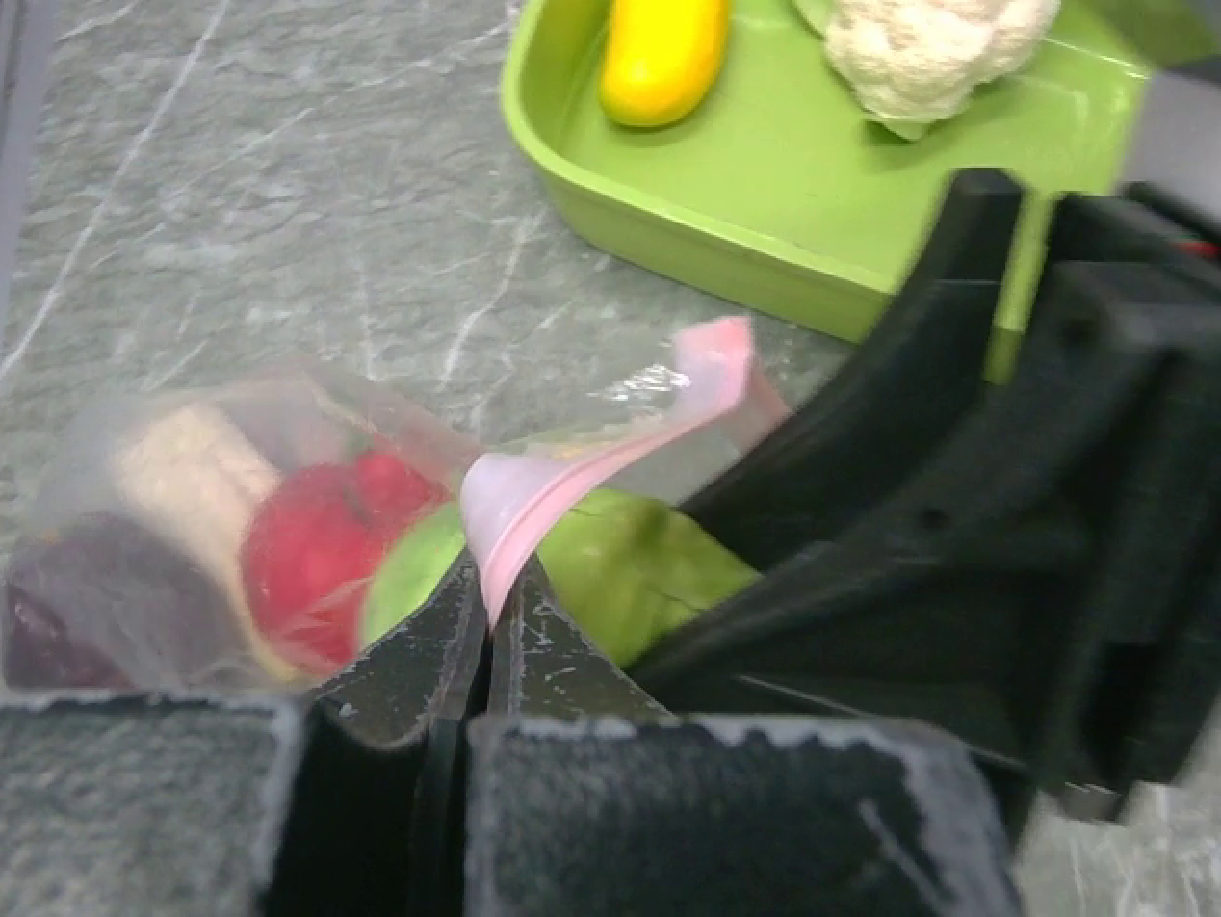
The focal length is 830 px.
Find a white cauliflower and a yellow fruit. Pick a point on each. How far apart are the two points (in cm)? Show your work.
White cauliflower: at (919, 45), depth ≈ 40.5 cm
Yellow fruit: at (671, 29), depth ≈ 42.7 cm
Gap in the image plane ≈ 12.0 cm
Depth gap = 42.7 - 40.5 = 2.2 cm
Total distance = √(gap in the image plane² + depth gap²) = √(12.0² + 2.2²) = 12.2 cm
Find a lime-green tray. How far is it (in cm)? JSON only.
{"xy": [767, 203], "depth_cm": 43.9}
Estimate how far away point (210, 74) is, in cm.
48.7
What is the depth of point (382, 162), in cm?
46.0
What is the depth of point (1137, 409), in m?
0.10
